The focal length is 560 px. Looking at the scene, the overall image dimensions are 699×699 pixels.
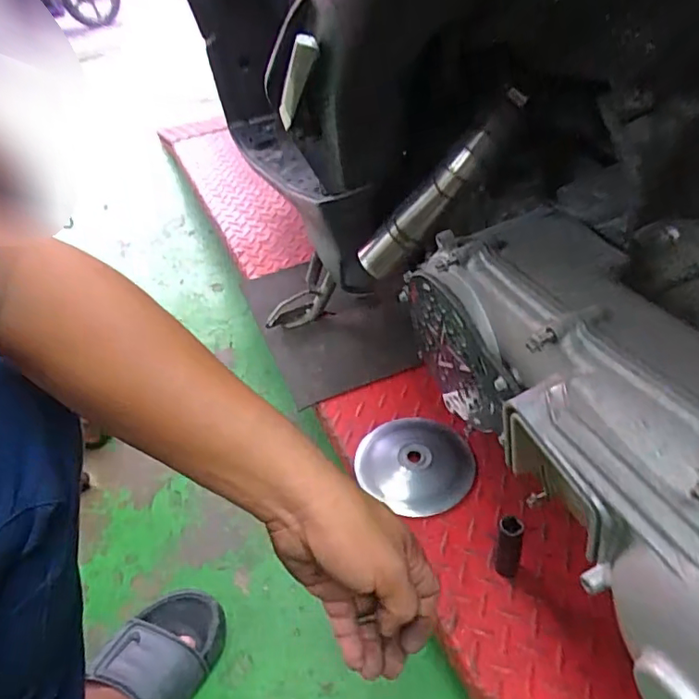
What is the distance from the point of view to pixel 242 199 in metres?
1.23

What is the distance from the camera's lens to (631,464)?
0.28 meters

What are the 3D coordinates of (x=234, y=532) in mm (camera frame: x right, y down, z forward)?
(-157, 249, 763)

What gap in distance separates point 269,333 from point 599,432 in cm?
59.3

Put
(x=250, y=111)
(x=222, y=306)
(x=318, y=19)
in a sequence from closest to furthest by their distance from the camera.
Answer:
(x=318, y=19), (x=250, y=111), (x=222, y=306)

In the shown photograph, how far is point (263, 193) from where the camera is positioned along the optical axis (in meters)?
1.22

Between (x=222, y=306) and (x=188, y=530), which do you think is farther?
(x=222, y=306)

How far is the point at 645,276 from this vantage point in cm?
42.4

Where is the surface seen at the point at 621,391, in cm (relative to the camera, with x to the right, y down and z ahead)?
(15.0, 2.3, 30.7)

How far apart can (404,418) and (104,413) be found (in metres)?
0.42

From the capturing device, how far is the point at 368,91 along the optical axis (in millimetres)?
408

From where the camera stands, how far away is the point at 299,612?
688mm

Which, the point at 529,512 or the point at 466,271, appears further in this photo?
the point at 529,512

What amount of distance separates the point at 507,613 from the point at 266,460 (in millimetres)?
317

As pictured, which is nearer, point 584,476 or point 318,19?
point 584,476

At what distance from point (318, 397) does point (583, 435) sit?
48.4 centimetres

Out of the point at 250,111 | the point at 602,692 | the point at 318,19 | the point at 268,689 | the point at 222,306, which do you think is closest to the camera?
the point at 318,19

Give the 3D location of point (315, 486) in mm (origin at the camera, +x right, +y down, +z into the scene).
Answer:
(-21, 85, 347)

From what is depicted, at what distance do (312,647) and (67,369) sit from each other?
1.581ft

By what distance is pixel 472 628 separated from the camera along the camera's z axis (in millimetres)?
510

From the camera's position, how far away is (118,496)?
830 mm

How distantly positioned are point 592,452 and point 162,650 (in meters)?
0.53

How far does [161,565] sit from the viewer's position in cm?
74.1
